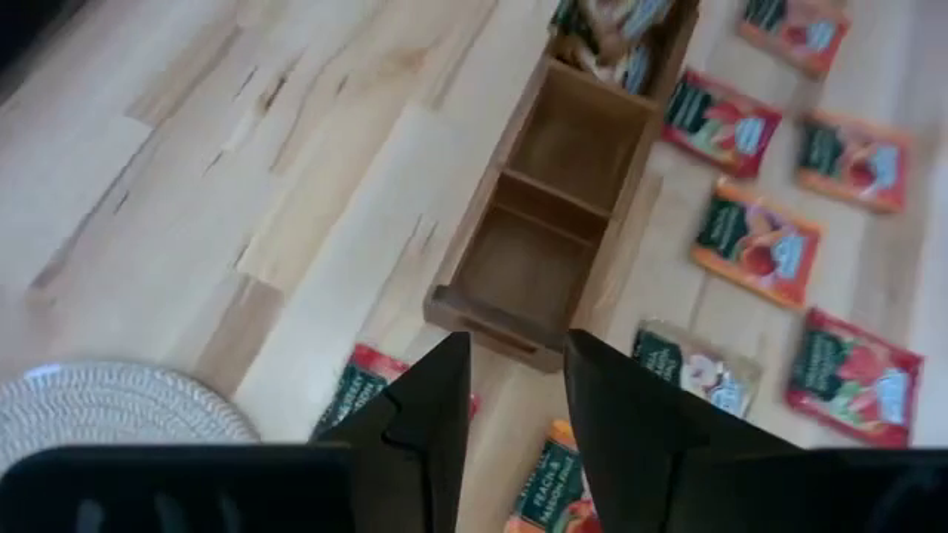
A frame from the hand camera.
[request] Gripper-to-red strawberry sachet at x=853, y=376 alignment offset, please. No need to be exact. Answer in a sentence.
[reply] The move is 214 millimetres to the right and 101 millimetres down.
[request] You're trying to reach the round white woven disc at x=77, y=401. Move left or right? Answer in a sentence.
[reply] I'm going with left.
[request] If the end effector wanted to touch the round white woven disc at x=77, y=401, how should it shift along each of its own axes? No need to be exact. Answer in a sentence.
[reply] Using the gripper's own axes, the move from the fingertips to the round white woven disc at x=77, y=401 is 213 millimetres to the left, 90 millimetres down and 107 millimetres forward.
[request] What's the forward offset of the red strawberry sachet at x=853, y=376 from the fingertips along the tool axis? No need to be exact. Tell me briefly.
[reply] Approx. 149 millimetres.
